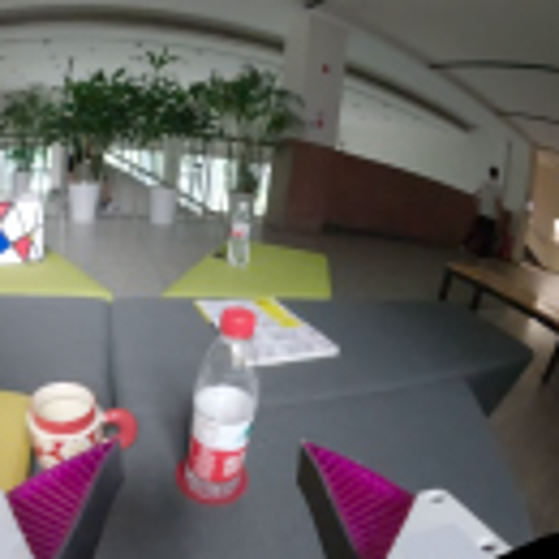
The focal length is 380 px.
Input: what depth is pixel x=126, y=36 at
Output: 4.910 meters
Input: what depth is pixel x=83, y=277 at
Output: 0.982 meters
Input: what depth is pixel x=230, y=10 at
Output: 4.151 meters
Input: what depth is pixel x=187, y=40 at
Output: 5.220 meters
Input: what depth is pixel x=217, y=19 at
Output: 4.517 meters
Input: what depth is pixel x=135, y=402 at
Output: 0.526 meters
